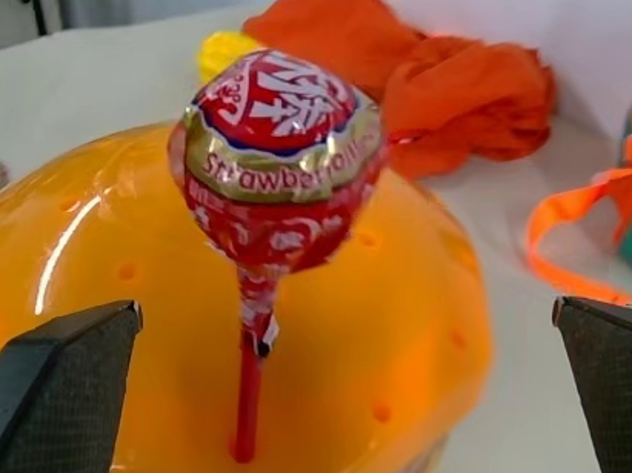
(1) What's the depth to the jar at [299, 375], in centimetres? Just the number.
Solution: 12.1
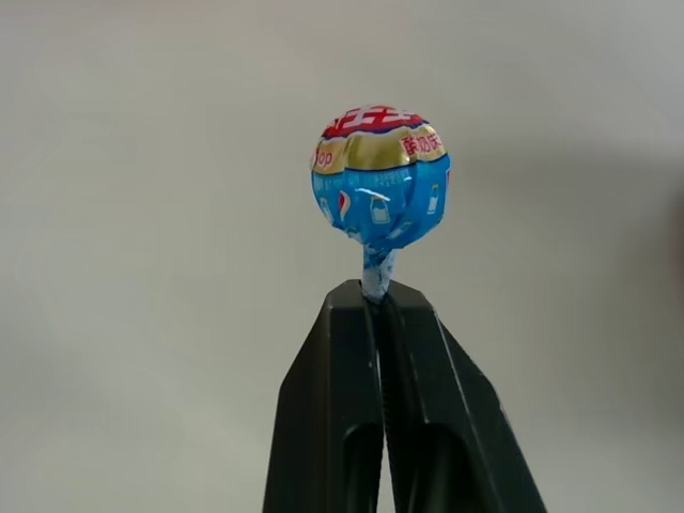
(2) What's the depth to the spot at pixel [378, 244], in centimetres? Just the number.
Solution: 8.2
